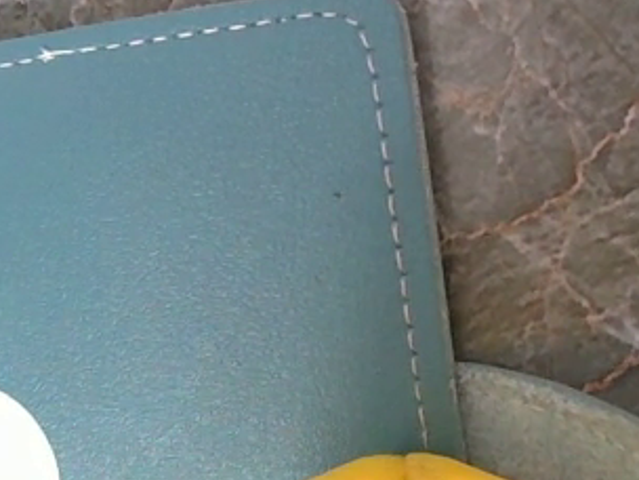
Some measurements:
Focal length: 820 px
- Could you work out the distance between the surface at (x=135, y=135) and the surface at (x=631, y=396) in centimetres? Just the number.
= 6.1
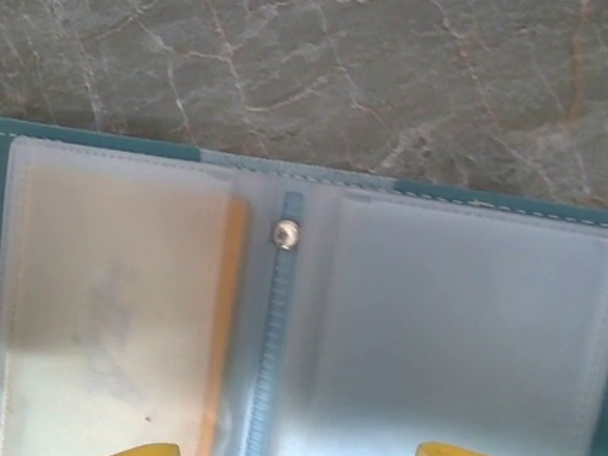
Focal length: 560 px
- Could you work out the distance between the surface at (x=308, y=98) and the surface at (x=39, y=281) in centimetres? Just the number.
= 7.4
